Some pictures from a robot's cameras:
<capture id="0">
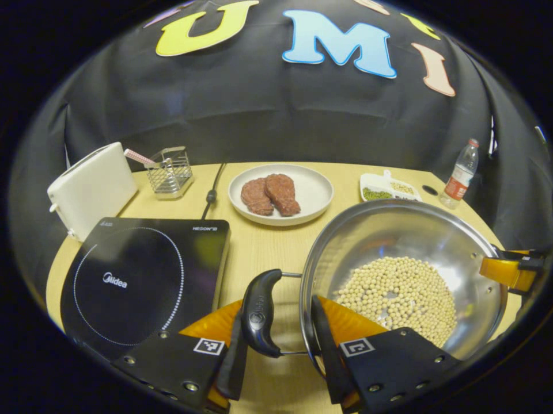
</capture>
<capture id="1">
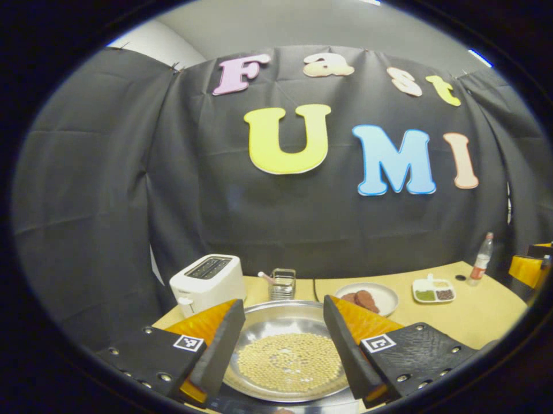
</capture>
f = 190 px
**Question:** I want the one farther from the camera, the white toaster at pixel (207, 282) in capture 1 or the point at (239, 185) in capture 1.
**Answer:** The point at (239, 185) in capture 1

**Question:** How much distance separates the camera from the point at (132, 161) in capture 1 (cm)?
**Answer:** Roughly 64.8 centimetres

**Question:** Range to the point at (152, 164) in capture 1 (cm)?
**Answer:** Roughly 76.4 centimetres

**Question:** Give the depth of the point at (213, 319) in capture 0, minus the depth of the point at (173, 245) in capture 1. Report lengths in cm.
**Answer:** -66.9 centimetres

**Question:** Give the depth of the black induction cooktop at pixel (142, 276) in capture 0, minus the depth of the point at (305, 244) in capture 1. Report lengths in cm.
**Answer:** -54.1 centimetres

